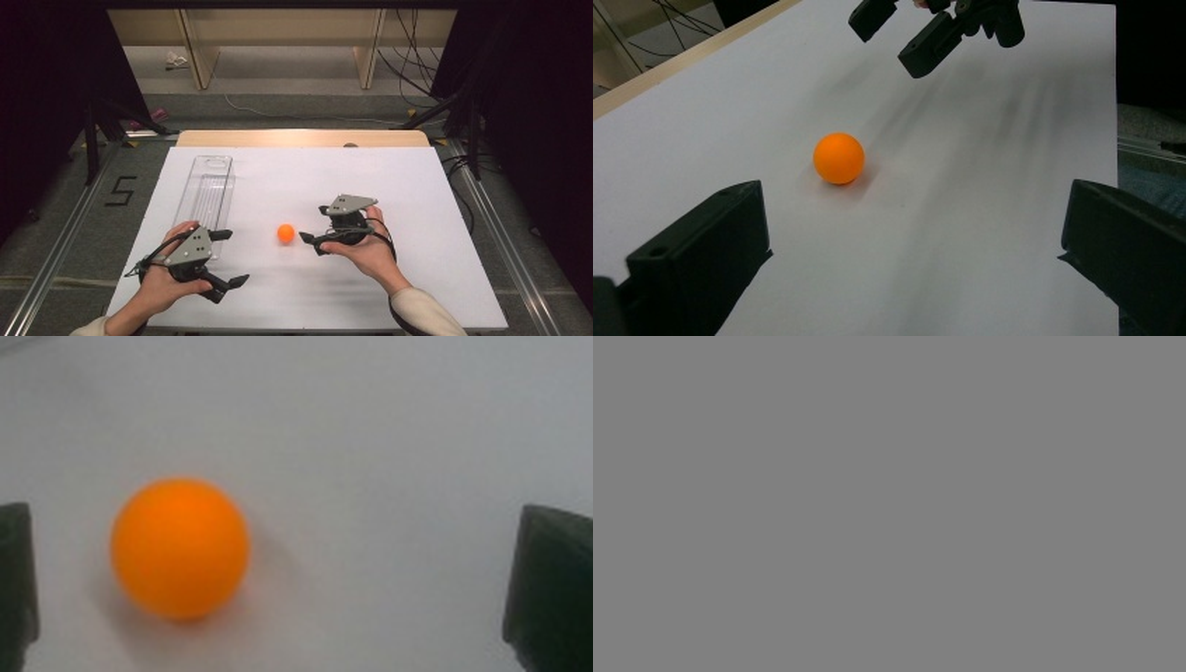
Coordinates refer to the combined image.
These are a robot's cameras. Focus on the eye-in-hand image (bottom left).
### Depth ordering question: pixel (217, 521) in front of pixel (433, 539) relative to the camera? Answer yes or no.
yes

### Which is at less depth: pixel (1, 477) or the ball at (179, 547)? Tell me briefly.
It's the ball at (179, 547).

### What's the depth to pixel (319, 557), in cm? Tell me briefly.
21.2 centimetres or so.

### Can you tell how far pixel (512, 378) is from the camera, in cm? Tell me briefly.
About 27.6 centimetres.

